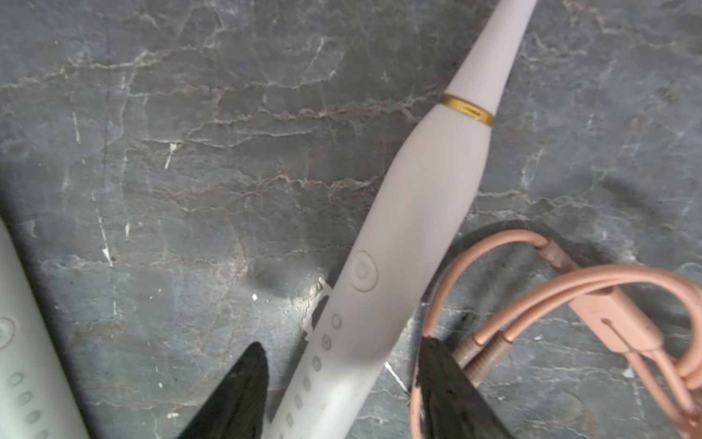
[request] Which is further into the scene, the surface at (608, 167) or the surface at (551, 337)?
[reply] Comparing how far the surface at (608, 167) and the surface at (551, 337) are from the camera, the farther is the surface at (551, 337).
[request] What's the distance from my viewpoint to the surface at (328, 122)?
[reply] The distance from the camera to the surface at (328, 122) comes out to 9.3 cm.
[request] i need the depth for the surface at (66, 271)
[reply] The distance between the lens and the surface at (66, 271) is 11.3 cm.
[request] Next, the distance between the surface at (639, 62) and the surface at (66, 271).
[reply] The surface at (66, 271) lies at a distance from the surface at (639, 62) of about 19.5 cm.
